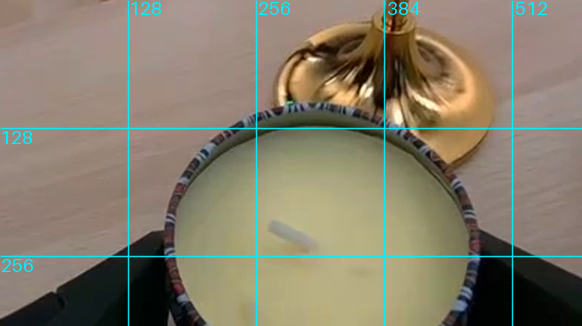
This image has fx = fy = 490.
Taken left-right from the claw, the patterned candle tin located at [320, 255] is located 1 mm to the right.
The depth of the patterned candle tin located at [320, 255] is 96 mm.
